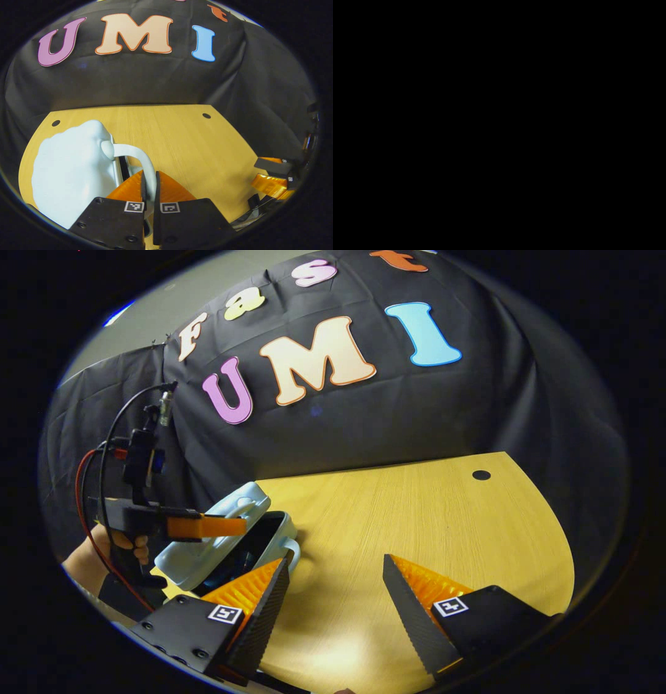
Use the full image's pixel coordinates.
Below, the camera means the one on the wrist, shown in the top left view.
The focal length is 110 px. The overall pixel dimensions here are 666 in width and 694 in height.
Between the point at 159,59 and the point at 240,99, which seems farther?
the point at 240,99

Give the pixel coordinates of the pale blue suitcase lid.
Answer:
(70,170)

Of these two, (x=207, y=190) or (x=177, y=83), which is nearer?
(x=207, y=190)

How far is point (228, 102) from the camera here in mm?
855

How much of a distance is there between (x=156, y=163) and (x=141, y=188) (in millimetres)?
254

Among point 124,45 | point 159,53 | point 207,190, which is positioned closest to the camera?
point 207,190

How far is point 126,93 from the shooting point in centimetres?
53.7

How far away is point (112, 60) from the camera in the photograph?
0.376 meters

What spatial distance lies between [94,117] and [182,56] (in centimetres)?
56.5

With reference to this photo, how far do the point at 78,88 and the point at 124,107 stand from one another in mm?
285

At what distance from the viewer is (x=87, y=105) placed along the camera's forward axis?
498 mm

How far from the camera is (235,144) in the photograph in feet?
1.586

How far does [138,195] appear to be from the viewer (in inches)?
3.06

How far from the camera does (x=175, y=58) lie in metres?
0.468

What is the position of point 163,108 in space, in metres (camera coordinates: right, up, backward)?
(-0.014, 0.107, -0.630)

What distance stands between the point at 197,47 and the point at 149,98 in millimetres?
437

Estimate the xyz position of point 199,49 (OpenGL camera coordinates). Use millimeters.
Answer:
(197, 461, -452)

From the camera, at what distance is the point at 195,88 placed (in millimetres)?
653
